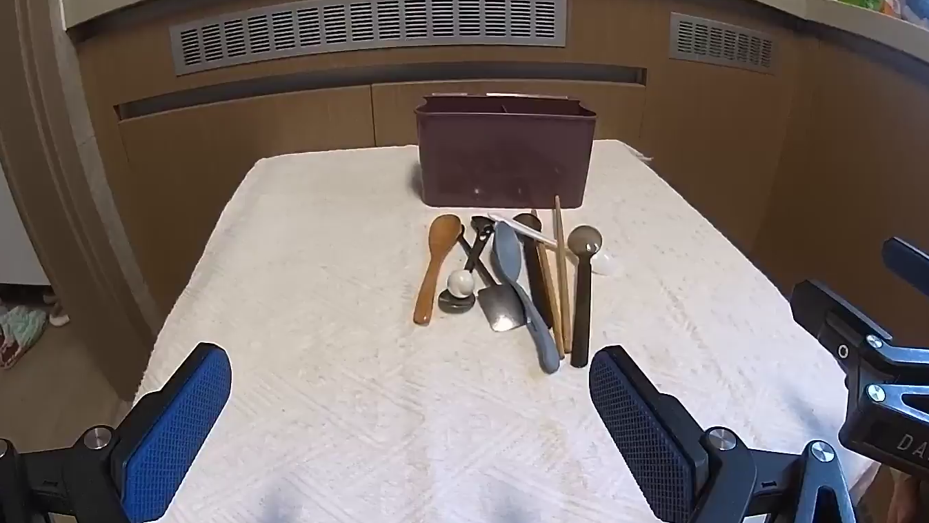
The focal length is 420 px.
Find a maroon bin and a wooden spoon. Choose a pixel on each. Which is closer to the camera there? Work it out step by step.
Maroon bin: pixel (504, 151), depth ≈ 41.1 cm
Wooden spoon: pixel (435, 265), depth ≈ 35.2 cm
Depths: 35.2 < 41.1
Closer to the camera: wooden spoon
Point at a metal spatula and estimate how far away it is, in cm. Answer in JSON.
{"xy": [497, 303], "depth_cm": 31.4}
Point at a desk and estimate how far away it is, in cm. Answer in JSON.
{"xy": [338, 444], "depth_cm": 21.6}
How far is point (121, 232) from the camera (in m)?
0.669
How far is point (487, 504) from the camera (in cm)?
17.8
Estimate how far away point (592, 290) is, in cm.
31.9
